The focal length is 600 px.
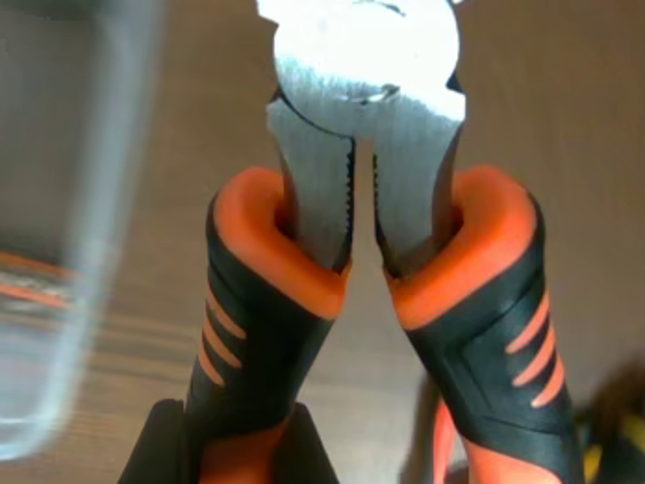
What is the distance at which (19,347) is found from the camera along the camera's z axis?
0.857ft

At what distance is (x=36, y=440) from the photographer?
267mm

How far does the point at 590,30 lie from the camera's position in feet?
0.952

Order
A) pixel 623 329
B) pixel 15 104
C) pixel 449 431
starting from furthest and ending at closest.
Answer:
1. pixel 623 329
2. pixel 449 431
3. pixel 15 104

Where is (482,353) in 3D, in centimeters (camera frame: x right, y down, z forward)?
(2.1, 1.5, 8.6)

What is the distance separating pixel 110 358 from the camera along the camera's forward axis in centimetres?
26.9

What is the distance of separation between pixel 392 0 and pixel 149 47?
209 mm

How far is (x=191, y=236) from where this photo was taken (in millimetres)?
269

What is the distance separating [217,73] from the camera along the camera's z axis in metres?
0.263

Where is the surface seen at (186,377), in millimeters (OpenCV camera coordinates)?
(-63, 63, 276)

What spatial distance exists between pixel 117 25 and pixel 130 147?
55 millimetres

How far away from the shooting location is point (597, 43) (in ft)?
0.956

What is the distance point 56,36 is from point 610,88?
25.3 cm

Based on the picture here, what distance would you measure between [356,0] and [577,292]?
0.262 meters

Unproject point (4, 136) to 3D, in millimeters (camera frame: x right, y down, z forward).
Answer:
(-141, -47, 249)

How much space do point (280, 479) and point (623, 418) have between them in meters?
0.280

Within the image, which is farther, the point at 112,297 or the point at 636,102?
the point at 636,102

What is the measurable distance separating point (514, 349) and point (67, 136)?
227 millimetres

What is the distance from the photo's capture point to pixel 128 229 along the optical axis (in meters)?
0.264

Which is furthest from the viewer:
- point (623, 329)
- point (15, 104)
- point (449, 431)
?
point (623, 329)

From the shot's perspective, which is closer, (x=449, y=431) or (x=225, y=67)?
(x=225, y=67)

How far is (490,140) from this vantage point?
288mm

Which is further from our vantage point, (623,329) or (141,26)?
(623,329)
